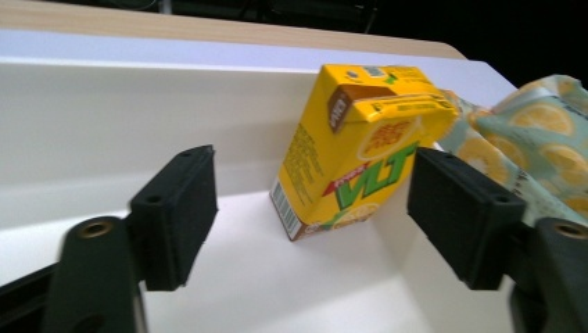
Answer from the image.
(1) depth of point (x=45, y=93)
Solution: The camera is 14.2 centimetres from point (x=45, y=93).
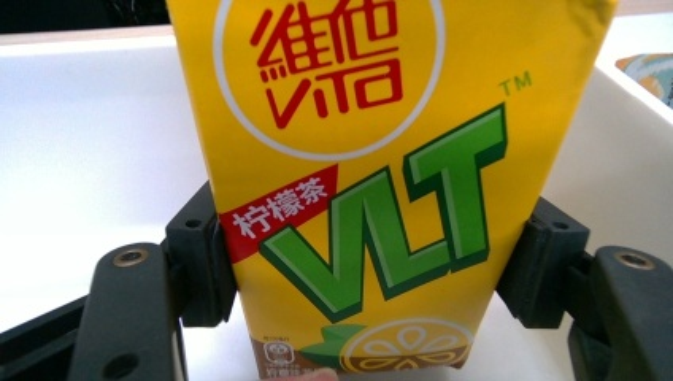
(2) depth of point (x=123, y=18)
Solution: The camera is 141.2 centimetres from point (x=123, y=18).
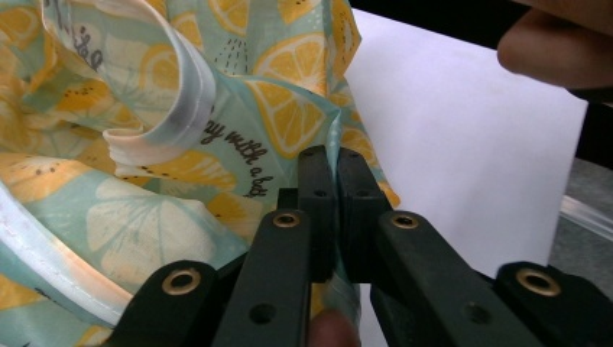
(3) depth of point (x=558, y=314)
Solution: The camera is 5.1 centimetres from point (x=558, y=314).
